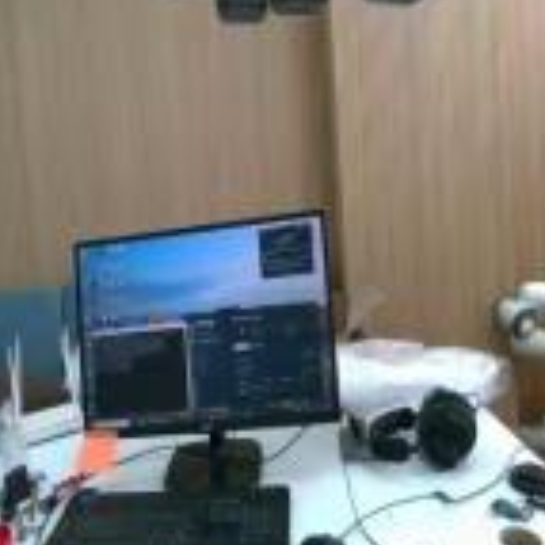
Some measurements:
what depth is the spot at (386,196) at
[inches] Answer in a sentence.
The spot at (386,196) sits 105.2 in from the camera.
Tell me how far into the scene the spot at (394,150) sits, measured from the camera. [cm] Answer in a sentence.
From where the picture was taken, the spot at (394,150) is about 265.1 cm away.
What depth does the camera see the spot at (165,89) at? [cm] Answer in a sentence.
The spot at (165,89) lies at roughly 271.8 cm from the camera.
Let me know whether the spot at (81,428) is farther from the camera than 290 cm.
No
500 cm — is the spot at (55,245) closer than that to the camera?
Yes
